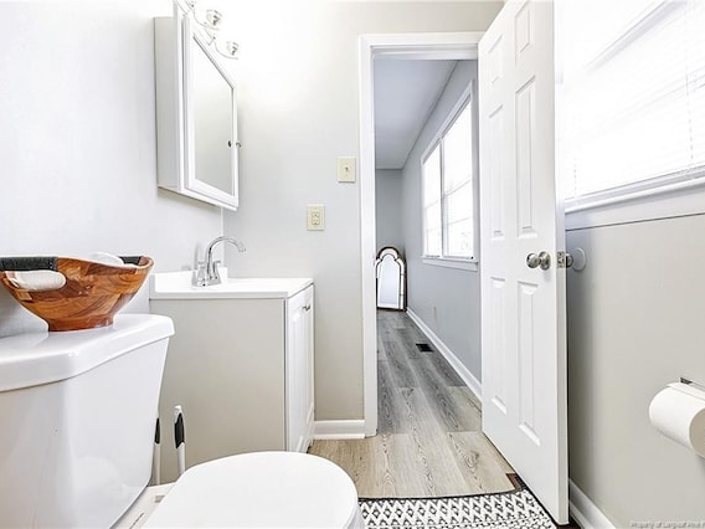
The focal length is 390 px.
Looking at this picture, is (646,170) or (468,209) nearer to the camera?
(646,170)

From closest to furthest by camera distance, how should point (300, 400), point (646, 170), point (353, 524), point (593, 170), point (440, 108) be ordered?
1. point (353, 524)
2. point (646, 170)
3. point (593, 170)
4. point (300, 400)
5. point (440, 108)

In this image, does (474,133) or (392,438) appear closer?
(392,438)

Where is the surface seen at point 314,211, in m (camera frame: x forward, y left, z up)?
(1.93, 0.18, 0.26)

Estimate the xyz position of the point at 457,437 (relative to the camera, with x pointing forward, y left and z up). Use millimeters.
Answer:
(1867, -507, -834)

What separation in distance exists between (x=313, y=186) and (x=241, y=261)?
1.69ft

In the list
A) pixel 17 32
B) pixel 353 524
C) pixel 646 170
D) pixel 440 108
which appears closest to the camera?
pixel 353 524

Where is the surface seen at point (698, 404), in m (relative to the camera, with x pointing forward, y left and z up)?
(0.76, -0.69, -0.28)

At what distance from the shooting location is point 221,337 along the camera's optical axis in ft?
4.27

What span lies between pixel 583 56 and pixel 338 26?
1160 millimetres

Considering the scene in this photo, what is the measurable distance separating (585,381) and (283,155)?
5.24 feet

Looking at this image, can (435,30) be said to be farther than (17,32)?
Yes

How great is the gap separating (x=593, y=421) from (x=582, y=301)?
379 millimetres

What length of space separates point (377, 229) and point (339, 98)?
4.67 metres

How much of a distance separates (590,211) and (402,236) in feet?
17.4

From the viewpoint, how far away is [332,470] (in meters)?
0.78

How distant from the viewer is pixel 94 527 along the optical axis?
0.64 meters

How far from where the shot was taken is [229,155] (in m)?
1.82

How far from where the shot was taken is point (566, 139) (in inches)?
53.0

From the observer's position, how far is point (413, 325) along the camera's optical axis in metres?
4.89

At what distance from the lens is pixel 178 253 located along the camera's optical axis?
1483 mm

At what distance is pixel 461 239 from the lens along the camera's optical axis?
319cm

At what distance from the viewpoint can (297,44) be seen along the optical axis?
1.92 m
